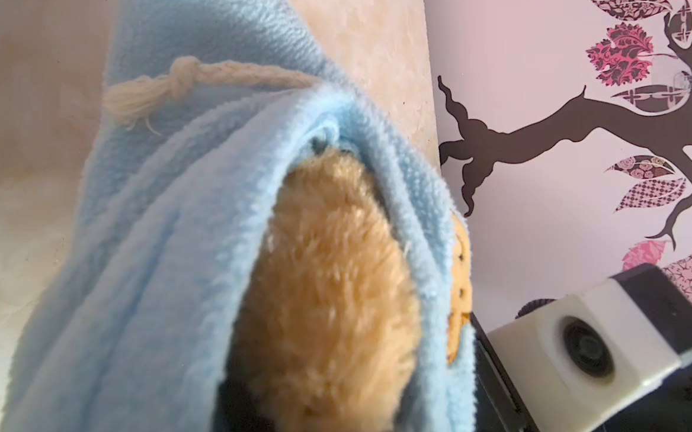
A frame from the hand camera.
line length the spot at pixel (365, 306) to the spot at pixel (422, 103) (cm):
61.2
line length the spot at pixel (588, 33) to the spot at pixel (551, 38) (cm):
4.9
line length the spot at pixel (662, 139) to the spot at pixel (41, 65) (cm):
73.8
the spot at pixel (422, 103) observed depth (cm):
63.8
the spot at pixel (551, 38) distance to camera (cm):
63.0
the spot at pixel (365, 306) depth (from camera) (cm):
6.9
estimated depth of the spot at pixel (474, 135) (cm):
73.1
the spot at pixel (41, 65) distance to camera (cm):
18.9
